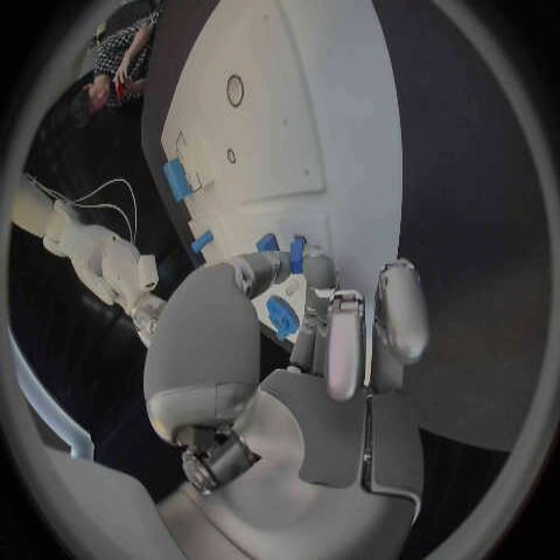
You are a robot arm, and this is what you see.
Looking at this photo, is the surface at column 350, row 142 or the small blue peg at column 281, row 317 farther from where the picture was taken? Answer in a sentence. As for the surface at column 350, row 142 and the small blue peg at column 281, row 317, the farther away is the small blue peg at column 281, row 317.
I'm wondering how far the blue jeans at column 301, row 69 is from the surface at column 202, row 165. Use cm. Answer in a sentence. The camera can't see the blue jeans from here.
